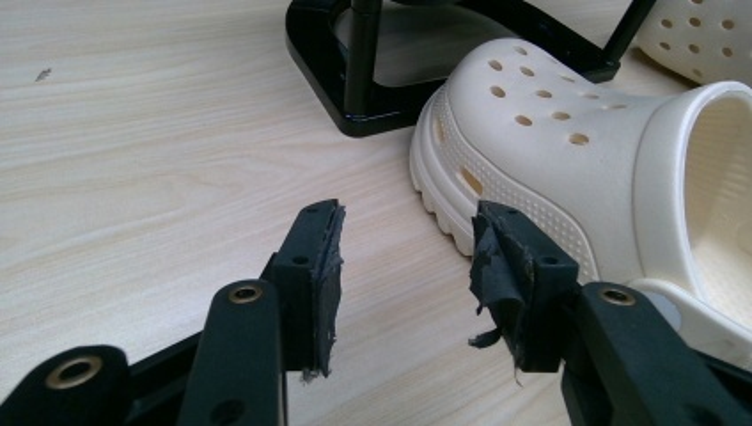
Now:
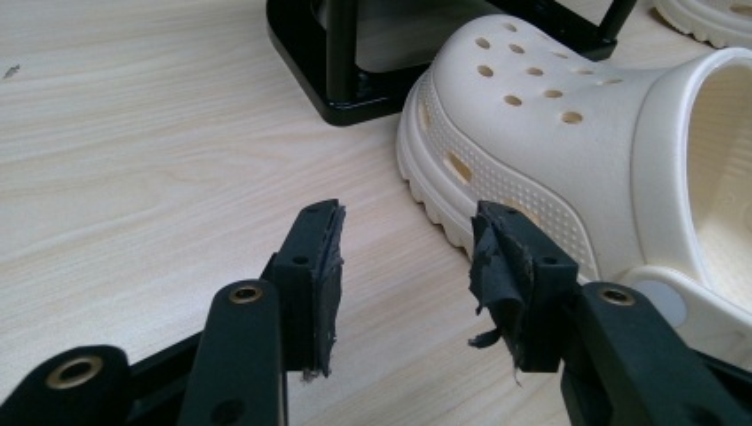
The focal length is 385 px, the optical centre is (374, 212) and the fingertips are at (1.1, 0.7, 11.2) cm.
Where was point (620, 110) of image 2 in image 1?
[623, 134]
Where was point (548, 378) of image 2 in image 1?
[552, 381]
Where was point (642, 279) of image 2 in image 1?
[642, 290]
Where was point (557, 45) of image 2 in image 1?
[565, 69]
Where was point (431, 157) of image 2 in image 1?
[443, 169]
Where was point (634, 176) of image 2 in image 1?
[635, 196]
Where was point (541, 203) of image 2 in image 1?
[548, 217]
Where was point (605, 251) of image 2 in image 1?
[608, 264]
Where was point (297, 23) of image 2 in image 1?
[312, 37]
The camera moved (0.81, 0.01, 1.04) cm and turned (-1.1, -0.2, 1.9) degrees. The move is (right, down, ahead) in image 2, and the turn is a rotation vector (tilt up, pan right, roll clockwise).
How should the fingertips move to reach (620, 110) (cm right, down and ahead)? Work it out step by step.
Same point in image 1: (623, 134)
Lens distortion: small
Without the rotation = (623, 134) rotated by (1.1, 0.2, -1.9) degrees = (623, 118)
Shift in y = 118 - 110 = 8 px, too small to triangulate
Depth by eye ~ 13.5 cm
Right of the camera = (x - centre x) * depth / focal length = (620 - 374) * 13.5 / 385 = 8.6 cm
Down from the camera = (y - centre y) * depth / focal length = (110 - 212) * 13.5 / 385 = -3.6 cm
From the fingertips = (right, down, depth) - fingertips = (8.6, -3.6, 13.5) - (1.1, 0.7, 11.2) = (7.5, -4.3, 2.3) cm
Between the fingers? no
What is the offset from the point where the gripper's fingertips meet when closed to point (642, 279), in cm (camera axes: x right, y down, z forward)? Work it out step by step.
Same point in image 1: (642, 290)
Lens distortion: small
Without the rotation = (642, 290) rotated by (1.1, 0.2, -1.9) degrees = (645, 274)
Shift in y = 274 - 279 = -5 px, too small to triangulate
Depth by eye ~ 12.0 cm
Right of the camera = (x - centre x) * depth / focal length = (642 - 374) * 12.0 / 385 = 8.4 cm
Down from the camera = (y - centre y) * depth / focal length = (279 - 212) * 12.0 / 385 = 2.1 cm
From the fingertips = (right, down, depth) - fingertips = (8.4, 2.1, 12.0) - (1.1, 0.7, 11.2) = (7.3, 1.4, 0.8) cm
Between the fingers? no
